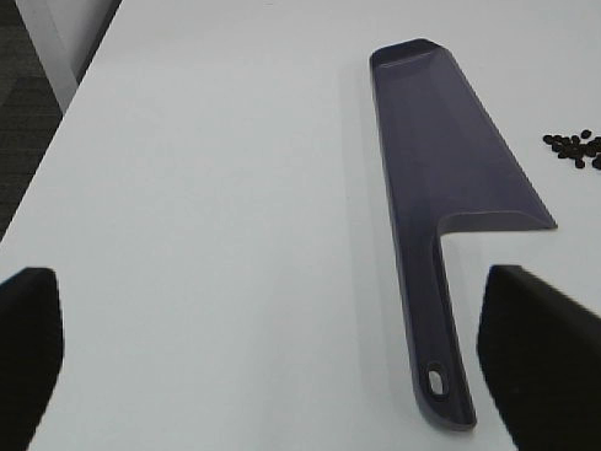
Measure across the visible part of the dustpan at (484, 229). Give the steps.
Physical size ≈ 11.3 cm
Endpoints: (393, 241), (553, 220)
Size in the image = sqrt((553 - 393)^2 + (241 - 220)^2) = 161 px
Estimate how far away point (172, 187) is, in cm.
47.1
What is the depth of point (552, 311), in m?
0.10
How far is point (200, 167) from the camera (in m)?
0.48
